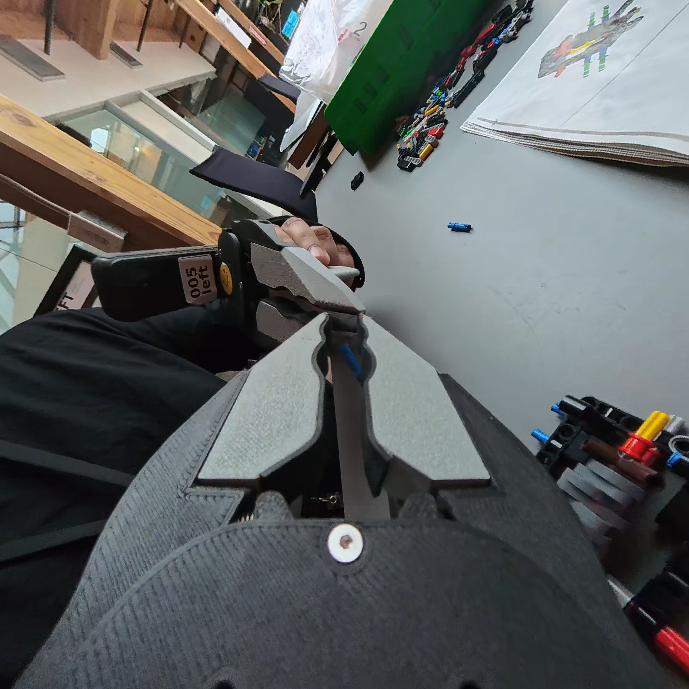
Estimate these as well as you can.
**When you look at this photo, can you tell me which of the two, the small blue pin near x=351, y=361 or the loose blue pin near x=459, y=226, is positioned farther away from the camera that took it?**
The loose blue pin

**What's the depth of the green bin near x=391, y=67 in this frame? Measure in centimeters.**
41.3 centimeters

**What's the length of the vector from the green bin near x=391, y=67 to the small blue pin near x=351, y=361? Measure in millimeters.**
464 millimeters

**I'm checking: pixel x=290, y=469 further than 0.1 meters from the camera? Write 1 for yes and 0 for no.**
0

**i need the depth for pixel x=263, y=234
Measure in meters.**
0.179 meters

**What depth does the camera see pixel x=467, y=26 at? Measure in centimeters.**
39.4 centimeters

